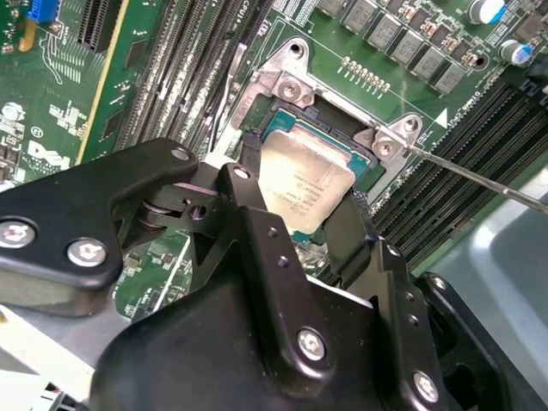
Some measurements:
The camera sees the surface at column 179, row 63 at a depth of 13.0 centimeters.
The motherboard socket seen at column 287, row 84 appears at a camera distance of 12.8 centimeters.
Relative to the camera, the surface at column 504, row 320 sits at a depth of 13.7 centimeters.
